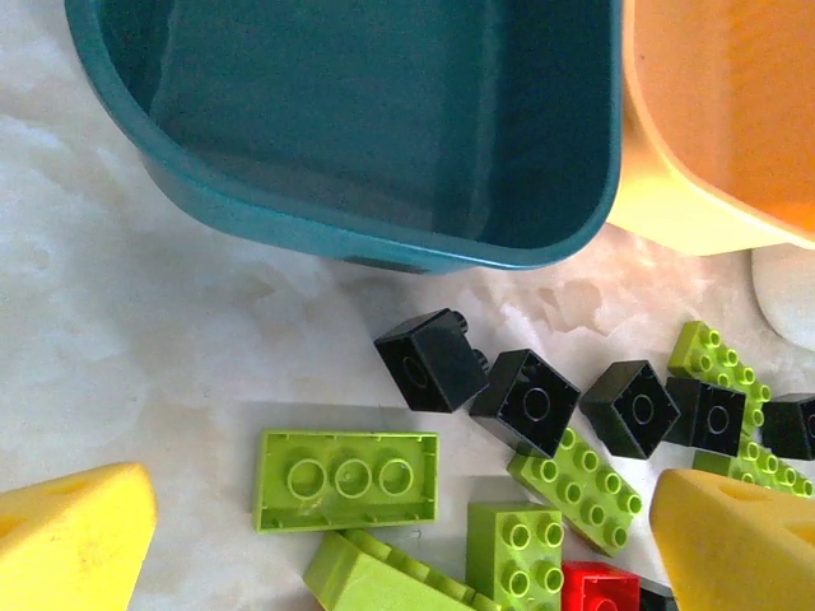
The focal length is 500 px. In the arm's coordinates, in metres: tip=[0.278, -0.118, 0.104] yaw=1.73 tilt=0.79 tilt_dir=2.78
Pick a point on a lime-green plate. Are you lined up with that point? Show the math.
Lime-green plate: pixel (347, 477)
Spot straight below the gripper: (292, 458)
Gap right in the picture ≈ 0.019 m
Gap up in the picture ≈ -0.006 m
Picture right, in the arm's axes = (cos(yaw), sin(yaw)) = (cos(1.73), sin(1.73)) = (-0.159, 0.987)
Picture up, in the arm's axes = (-sin(yaw), cos(yaw)) = (-0.987, -0.159)
Move = gap right · picture right + gap up · picture up = 0.019 · (-0.159, 0.987) + (-0.006) · (-0.987, -0.159) = (0.003, 0.020) m
Target = tip + move = (0.278, -0.118) + (0.003, 0.020) = (0.281, -0.098) m
Length of the move = √(0.003² + 0.020²) = 0.02022 m
Lined up (within 0.02 m)? 0.02022 ≥ 0.02, so no
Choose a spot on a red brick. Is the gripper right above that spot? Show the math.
Red brick: pixel (597, 588)
Spot straight below the gripper: (292, 458)
Gap right in the picture ≈ 0.122 m
Gap up in the picture ≈ -0.053 m
Picture right, in the arm's axes = (cos(yaw), sin(yaw)) = (cos(1.73), sin(1.73)) = (-0.159, 0.987)
Picture up, in the arm's axes = (-sin(yaw), cos(yaw)) = (-0.987, -0.159)
Move = gap right · picture right + gap up · picture up = 0.122 · (-0.159, 0.987) + (-0.053) · (-0.987, -0.159) = (0.033, 0.129) m
Target = tip + move = (0.278, -0.118) + (0.033, 0.129) = (0.311, 0.011) m
Length of the move = √(0.033² + 0.129²) = 0.133 m
Lined up (within 0.02 m)? 0.133 ≥ 0.02, so no
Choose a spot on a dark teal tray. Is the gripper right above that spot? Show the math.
Dark teal tray: pixel (357, 126)
Spot straight below the gripper: (292, 458)
Gap right in the picture ≈ 0.021 m
Gap up in the picture ≈ 0.129 m
Picture right, in the arm's axes = (cos(yaw), sin(yaw)) = (cos(1.73), sin(1.73)) = (-0.159, 0.987)
Picture up, in the arm's axes = (-sin(yaw), cos(yaw)) = (-0.987, -0.159)
Move = gap right · picture right + gap up · picture up = 0.021 · (-0.159, 0.987) + 0.129 · (-0.987, -0.159) = (-0.131, 0.000) m
Target = tip + move = (0.278, -0.118) + (-0.131, 0.000) = (0.147, -0.118) m
Length of the move = √((-0.131)² + 0.000²) = 0.131 m
Lined up (within 0.02 m)? 0.131 ≥ 0.02, so no
